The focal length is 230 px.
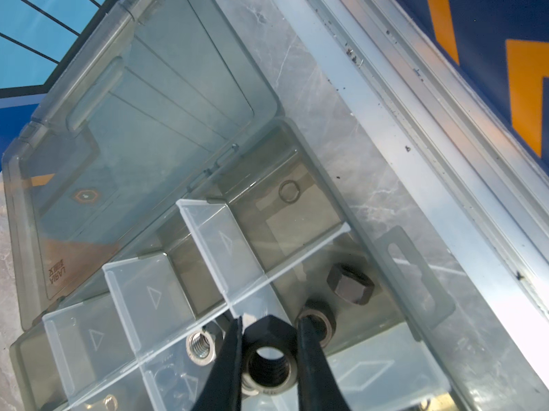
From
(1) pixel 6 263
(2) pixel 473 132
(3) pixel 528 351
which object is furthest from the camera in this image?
(1) pixel 6 263

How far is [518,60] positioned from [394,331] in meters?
0.168

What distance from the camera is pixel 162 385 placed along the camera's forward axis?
144 millimetres

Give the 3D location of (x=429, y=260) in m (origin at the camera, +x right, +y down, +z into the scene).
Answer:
(0.095, 0.032, 0.144)

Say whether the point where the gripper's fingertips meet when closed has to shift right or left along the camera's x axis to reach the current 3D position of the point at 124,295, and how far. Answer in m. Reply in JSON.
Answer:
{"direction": "left", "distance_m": 0.097}

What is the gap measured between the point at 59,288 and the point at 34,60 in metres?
0.212

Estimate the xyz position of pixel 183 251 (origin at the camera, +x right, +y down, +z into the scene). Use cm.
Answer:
(-7.8, 3.7, 19.8)

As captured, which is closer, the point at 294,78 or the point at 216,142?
the point at 294,78

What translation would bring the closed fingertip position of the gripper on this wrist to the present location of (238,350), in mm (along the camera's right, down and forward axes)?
(-8, -7, -25)

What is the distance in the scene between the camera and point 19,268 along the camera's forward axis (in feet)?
0.762

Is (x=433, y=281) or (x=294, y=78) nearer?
(x=433, y=281)

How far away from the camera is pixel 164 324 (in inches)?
6.60

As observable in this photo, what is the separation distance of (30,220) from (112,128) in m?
0.145

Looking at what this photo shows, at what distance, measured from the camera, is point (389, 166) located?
150mm

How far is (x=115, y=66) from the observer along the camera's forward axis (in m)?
0.226

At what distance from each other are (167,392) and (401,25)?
0.307 meters

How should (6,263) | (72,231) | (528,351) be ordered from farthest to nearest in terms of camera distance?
(6,263), (72,231), (528,351)

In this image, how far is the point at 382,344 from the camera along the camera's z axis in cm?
14.7

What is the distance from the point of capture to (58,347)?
0.553ft

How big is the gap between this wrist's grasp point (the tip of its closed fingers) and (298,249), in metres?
0.077

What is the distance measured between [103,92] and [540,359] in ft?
1.286

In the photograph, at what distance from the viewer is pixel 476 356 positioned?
0.449ft

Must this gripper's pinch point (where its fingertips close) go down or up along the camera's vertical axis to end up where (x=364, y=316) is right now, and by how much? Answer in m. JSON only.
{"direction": "down", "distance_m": 0.020}

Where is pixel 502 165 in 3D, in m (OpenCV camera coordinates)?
(0.168, -0.028, 0.171)

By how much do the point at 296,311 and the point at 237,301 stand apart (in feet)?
0.196

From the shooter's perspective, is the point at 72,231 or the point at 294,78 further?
the point at 72,231

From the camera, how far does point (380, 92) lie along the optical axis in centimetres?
16.9
